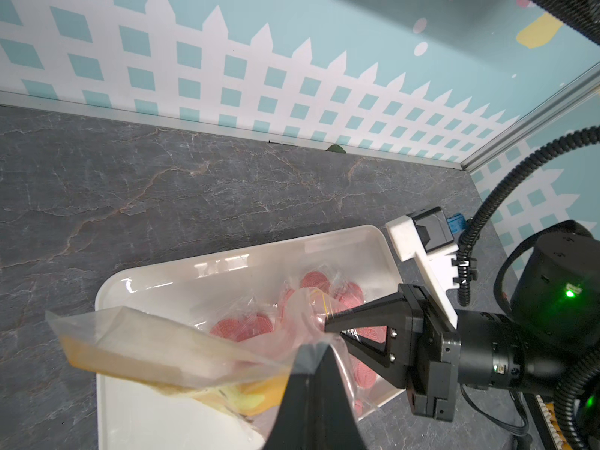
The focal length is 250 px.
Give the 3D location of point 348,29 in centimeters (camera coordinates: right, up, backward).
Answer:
(6.9, 25.6, -34.2)

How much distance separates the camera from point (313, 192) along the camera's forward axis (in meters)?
0.440

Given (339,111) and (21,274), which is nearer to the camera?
(21,274)

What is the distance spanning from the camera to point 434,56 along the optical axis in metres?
0.399

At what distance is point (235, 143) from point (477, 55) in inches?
17.05

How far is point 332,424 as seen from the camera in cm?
6.2

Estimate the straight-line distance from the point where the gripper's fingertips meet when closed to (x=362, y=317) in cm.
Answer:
14.6

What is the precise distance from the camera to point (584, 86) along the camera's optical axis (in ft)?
1.553

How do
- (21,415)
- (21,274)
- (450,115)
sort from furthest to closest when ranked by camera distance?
(450,115), (21,274), (21,415)

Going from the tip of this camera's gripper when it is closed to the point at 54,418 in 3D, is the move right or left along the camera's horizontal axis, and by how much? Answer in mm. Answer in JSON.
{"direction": "left", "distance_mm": 222}

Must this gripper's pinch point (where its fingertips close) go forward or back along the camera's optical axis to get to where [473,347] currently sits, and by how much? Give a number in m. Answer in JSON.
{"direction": "forward", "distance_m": 0.095}

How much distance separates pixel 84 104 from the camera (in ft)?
1.221

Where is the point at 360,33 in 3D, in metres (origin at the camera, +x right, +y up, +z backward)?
(0.087, 0.257, -0.350)

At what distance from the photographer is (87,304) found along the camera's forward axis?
275 millimetres

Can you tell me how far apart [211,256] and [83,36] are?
0.285 metres

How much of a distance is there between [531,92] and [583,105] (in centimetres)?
10.5

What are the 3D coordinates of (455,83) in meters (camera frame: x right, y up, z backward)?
(0.293, 0.250, -0.452)

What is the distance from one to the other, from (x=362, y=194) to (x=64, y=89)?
47.5 cm

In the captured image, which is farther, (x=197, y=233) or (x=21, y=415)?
(x=197, y=233)

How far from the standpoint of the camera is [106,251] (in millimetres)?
299

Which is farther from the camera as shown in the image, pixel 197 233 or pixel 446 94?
pixel 446 94

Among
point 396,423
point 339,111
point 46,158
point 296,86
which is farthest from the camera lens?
point 339,111

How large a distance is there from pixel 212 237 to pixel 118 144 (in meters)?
0.172

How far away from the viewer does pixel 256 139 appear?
1.510ft

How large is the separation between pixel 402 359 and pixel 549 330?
10.7 cm

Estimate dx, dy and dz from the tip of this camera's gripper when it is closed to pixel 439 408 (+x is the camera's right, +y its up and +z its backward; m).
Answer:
(0.101, -0.082, -0.093)

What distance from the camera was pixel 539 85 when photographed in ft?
1.598
